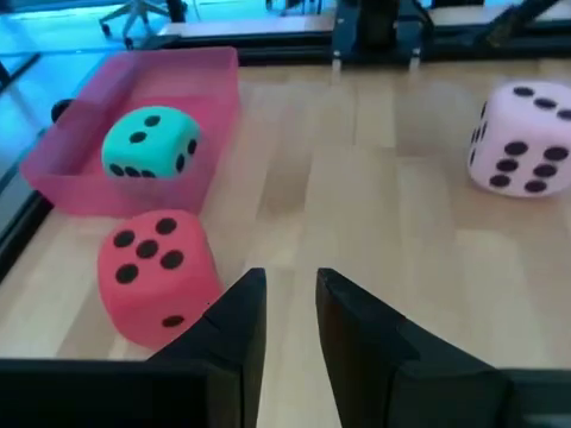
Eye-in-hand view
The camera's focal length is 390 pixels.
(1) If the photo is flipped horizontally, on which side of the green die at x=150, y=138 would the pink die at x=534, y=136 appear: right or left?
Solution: left
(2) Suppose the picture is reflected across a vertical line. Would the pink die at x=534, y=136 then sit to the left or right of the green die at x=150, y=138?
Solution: left
